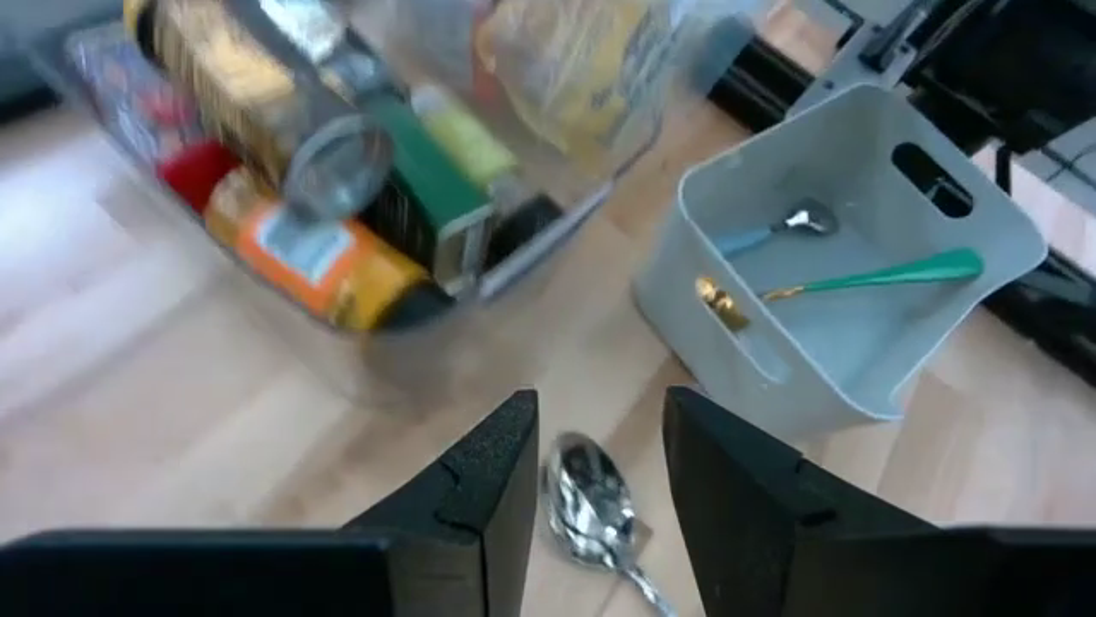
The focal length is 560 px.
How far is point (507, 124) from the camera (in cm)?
32.9
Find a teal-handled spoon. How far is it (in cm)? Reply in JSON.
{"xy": [877, 276], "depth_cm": 32.0}
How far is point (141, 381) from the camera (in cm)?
23.4
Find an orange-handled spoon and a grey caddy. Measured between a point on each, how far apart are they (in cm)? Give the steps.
Orange-handled spoon: pixel (591, 499), depth ≈ 25.2 cm
Grey caddy: pixel (805, 367), depth ≈ 22.4 cm
Gap in the image plane ≈ 10.5 cm
Depth gap = 25.2 - 22.4 = 2.8 cm
Total distance = √(gap in the image plane² + depth gap²) = √(10.5² + 2.8²) = 10.9 cm
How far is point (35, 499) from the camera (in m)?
0.207
